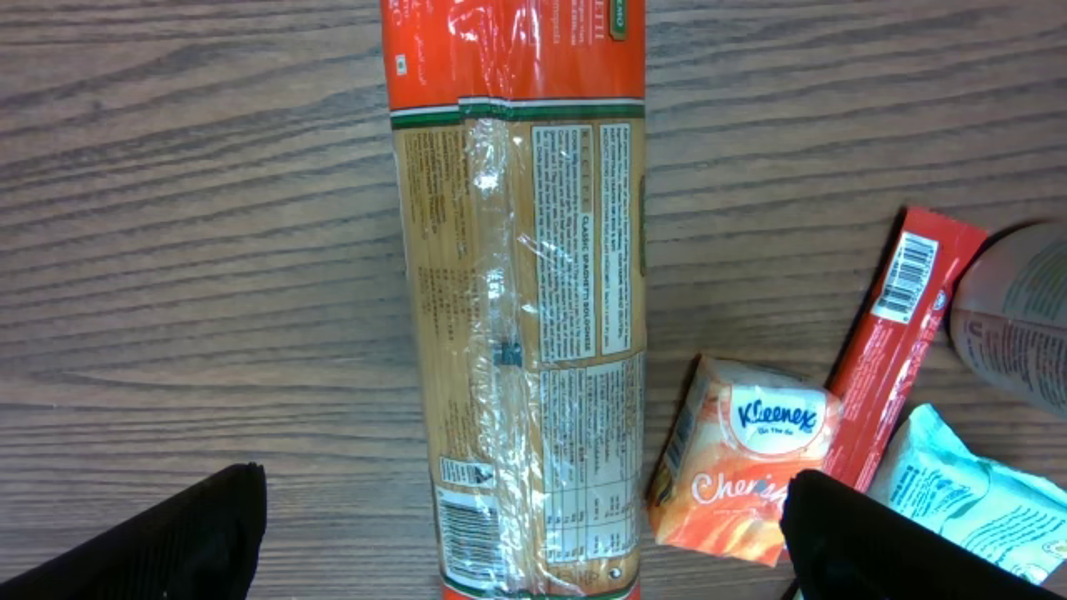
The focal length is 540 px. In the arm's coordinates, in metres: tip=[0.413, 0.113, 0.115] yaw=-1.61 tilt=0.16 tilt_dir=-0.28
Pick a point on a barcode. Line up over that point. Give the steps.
Barcode: pixel (917, 249)
Spot straight below the gripper: (520, 335)
Error right in the picture ≈ 0.147 m
Error up in the picture ≈ 0.023 m
Picture right, in the arm's axes = (cos(yaw), sin(yaw)) = (cos(-1.61), sin(-1.61)) = (-0.039, -0.999)
Picture up, in the arm's axes = (-sin(yaw), cos(yaw)) = (0.999, -0.039)
Move = error right × picture right + error up × picture up = 0.147 × (-0.039, -0.999) + 0.023 × (0.999, -0.039) = (0.017, -0.148) m
Target = tip + move = (0.413, 0.113) + (0.017, -0.148) = (0.430, -0.035) m
Length of the move = √(0.017² + (-0.148)²) = 0.149 m
Lined up to begin with (within 0.02 m)? 0.149 ≥ 0.02, so no
